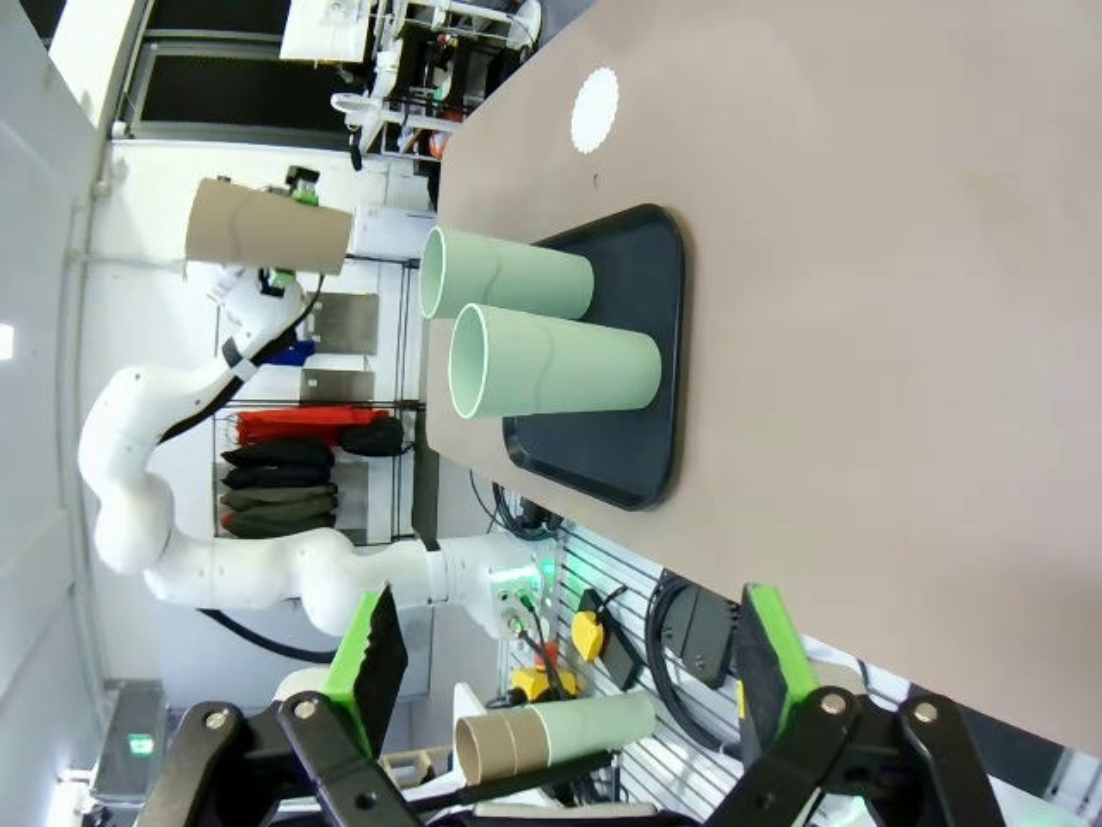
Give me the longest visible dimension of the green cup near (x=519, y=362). 17.2 centimetres.
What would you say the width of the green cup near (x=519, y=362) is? 7.2 centimetres.
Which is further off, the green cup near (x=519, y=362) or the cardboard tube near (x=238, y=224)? The cardboard tube.
